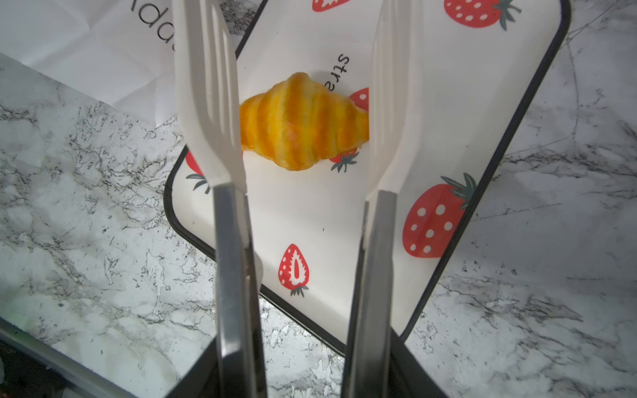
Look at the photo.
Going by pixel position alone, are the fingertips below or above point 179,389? above
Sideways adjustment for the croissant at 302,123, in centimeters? 1.3 cm to the left
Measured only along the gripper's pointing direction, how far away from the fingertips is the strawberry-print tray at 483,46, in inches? 7.2 in
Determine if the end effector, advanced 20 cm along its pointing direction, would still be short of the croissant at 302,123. nope
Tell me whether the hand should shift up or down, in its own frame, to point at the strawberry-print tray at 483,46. up
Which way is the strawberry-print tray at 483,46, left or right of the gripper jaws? right
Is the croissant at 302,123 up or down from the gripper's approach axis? up
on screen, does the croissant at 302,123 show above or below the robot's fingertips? above
